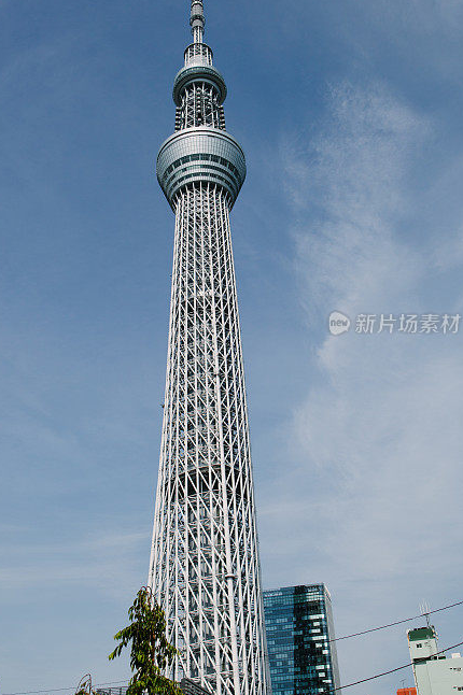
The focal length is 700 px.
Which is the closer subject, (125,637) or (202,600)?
(125,637)

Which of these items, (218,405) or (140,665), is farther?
(218,405)

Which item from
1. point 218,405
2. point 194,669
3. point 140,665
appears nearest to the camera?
point 140,665

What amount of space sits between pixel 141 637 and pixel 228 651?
4852 cm

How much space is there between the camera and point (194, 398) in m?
80.0

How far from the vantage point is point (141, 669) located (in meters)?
20.6

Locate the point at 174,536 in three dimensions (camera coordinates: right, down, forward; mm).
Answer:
(-5816, 19506, 72618)

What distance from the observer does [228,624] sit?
218 feet

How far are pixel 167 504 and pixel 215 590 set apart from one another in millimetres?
10827

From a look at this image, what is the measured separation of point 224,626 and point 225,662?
3.04 meters

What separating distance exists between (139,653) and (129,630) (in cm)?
79

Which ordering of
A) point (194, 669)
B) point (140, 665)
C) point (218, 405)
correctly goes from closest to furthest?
point (140, 665) → point (194, 669) → point (218, 405)

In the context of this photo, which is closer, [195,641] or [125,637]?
[125,637]

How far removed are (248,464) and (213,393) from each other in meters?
8.78

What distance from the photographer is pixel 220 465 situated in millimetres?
74708

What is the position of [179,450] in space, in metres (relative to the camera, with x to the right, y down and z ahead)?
(-5.75, 11.43, 77.42)

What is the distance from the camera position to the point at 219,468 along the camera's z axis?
245 ft

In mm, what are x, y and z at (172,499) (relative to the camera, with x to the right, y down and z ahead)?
(-6271, 16368, 75315)

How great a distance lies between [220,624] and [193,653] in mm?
3626

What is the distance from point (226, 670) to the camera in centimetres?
6453

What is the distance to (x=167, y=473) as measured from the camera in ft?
252

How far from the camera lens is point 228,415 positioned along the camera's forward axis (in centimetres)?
7908

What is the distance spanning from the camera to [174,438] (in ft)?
258
